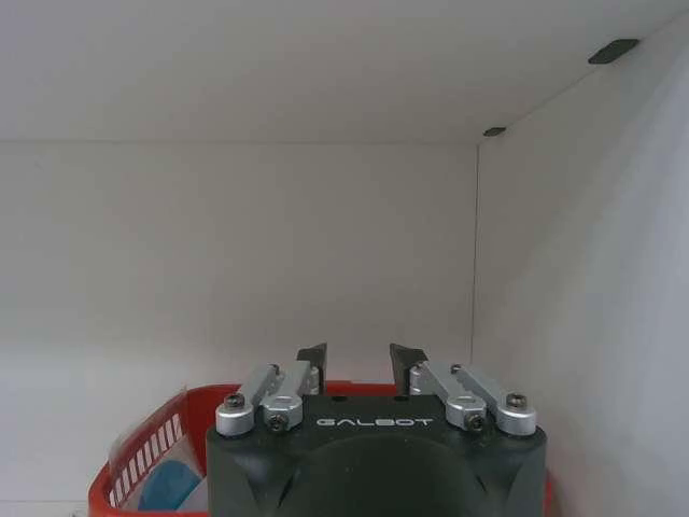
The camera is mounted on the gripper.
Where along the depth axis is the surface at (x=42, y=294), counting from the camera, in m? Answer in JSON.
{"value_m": 0.378}
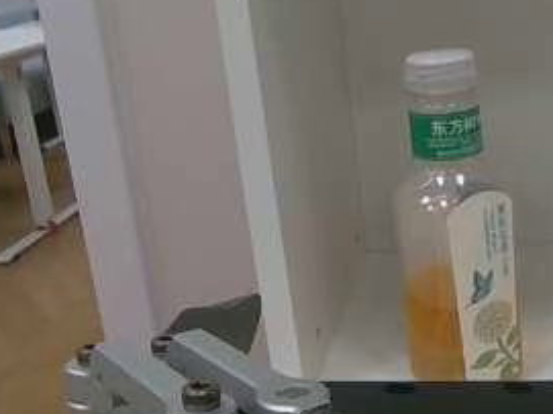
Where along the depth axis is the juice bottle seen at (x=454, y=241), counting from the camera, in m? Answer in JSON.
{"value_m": 0.435}
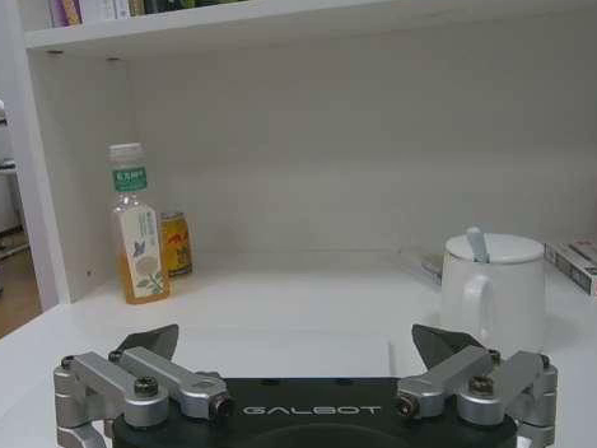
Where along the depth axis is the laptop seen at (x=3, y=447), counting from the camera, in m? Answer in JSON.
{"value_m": 0.347}
